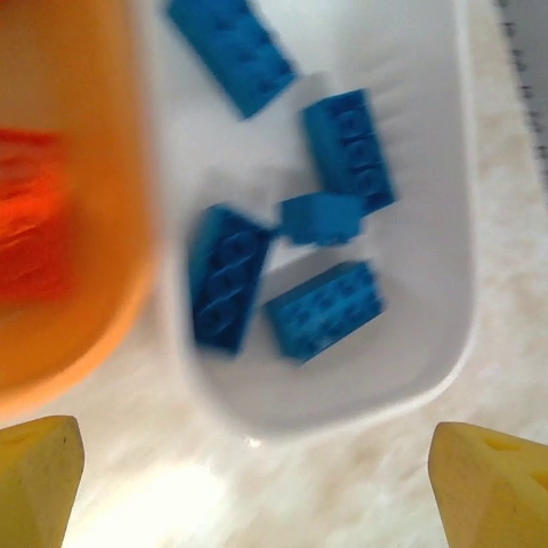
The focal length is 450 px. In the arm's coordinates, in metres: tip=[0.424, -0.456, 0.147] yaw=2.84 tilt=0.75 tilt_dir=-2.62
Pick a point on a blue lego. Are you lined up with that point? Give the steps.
Blue lego: at (224, 31)
Going straight down, the gripper lands at: (108, 369)
Gap right in the image ≈ 0.038 m
Gap up in the image ≈ 0.152 m
Image right, in the arm's axes = (cos(yaw), sin(yaw)) = (cos(2.84), sin(2.84)) = (-0.955, 0.297)
Image up, in the arm's axes = (-sin(yaw), cos(yaw)) = (-0.297, -0.955)
Move = gap right · image right + gap up · image up = 0.038 · (-0.955, 0.297) + 0.152 · (-0.297, -0.955) = (-0.081, -0.134) m
New position = tip + move = (0.424, -0.456) + (-0.081, -0.134) = (0.343, -0.590) m
Length of the move = √((-0.081)² + (-0.134)²) = 0.157 m
Lined up (within 0.02 m)? 0.157 ≥ 0.02, so no
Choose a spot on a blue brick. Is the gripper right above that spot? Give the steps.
Blue brick: at (344, 139)
Going straight down, the gripper lands at: (108, 369)
Gap right in the image ≈ 0.112 m
Gap up in the image ≈ 0.118 m
Image right, in the arm's axes = (cos(yaw), sin(yaw)) = (cos(2.84), sin(2.84)) = (-0.955, 0.297)
Image up, in the arm's axes = (-sin(yaw), cos(yaw)) = (-0.297, -0.955)
Move = gap right · image right + gap up · image up = 0.112 · (-0.955, 0.297) + 0.118 · (-0.297, -0.955) = (-0.142, -0.079) m
New position = tip + move = (0.424, -0.456) + (-0.142, -0.079) = (0.282, -0.535) m
Length of the move = √((-0.142)² + (-0.079)²) = 0.162 m
Lined up (within 0.02 m)? 0.162 ≥ 0.02, so no
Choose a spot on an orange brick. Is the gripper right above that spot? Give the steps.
Orange brick: at (22, 223)
Going straight down, the gripper lands at: (108, 369)
Gap right in the image ≈ -0.038 m
Gap up in the image ≈ 0.058 m
Image right, in the arm's axes = (cos(yaw), sin(yaw)) = (cos(2.84), sin(2.84)) = (-0.955, 0.297)
Image up, in the arm's axes = (-sin(yaw), cos(yaw)) = (-0.297, -0.955)
Move = gap right · image right + gap up · image up = -0.038 · (-0.955, 0.297) + 0.058 · (-0.297, -0.955) = (0.019, -0.067) m
New position = tip + move = (0.424, -0.456) + (0.019, -0.067) = (0.443, -0.523) m
Length of the move = √(0.019² + (-0.067)²) = 0.070 m
Lined up (within 0.02 m)? 0.070 ≥ 0.02, so no
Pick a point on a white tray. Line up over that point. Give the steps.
White tray: at (396, 48)
Going straight down, the gripper lands at: (108, 369)
Gap right in the image ≈ 0.139 m
Gap up in the image ≈ 0.171 m
Image right, in the arm's axes = (cos(yaw), sin(yaw)) = (cos(2.84), sin(2.84)) = (-0.955, 0.297)
Image up, in the arm's axes = (-sin(yaw), cos(yaw)) = (-0.297, -0.955)
Move = gap right · image right + gap up · image up = 0.139 · (-0.955, 0.297) + 0.171 · (-0.297, -0.955) = (-0.184, -0.122) m
New position = tip + move = (0.424, -0.456) + (-0.184, -0.122) = (0.240, -0.578) m
Length of the move = √((-0.184)² + (-0.122)²) = 0.221 m
Lined up before the move (within 0.02 m)? 0.221 ≥ 0.02, so no
